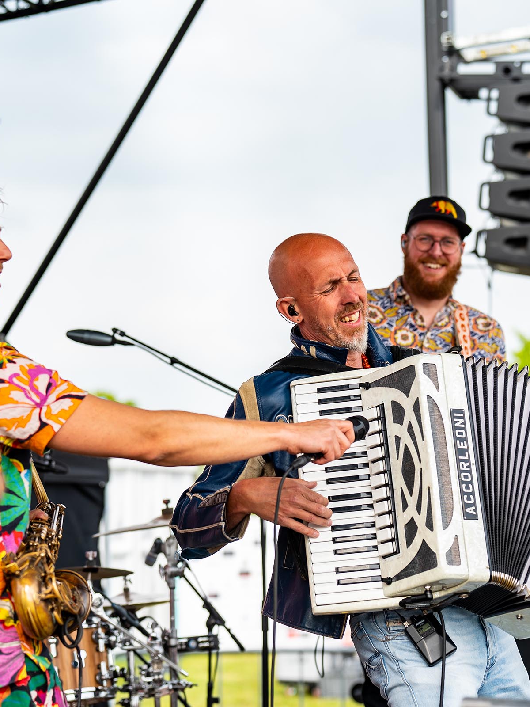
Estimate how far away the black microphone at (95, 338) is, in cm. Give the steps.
Opposite edges: (66, 333), (132, 344)
Physical size parallel to the image plane ≈ 31.2 cm
Size in pixels = √((132 − 66)² + (344 − 333)²) = 67 px
Focal length ≈ 970 px
Depth = focal length × physical size ÷ size in pixels = 970 × 31.2 ÷ 67 = 451.7 cm
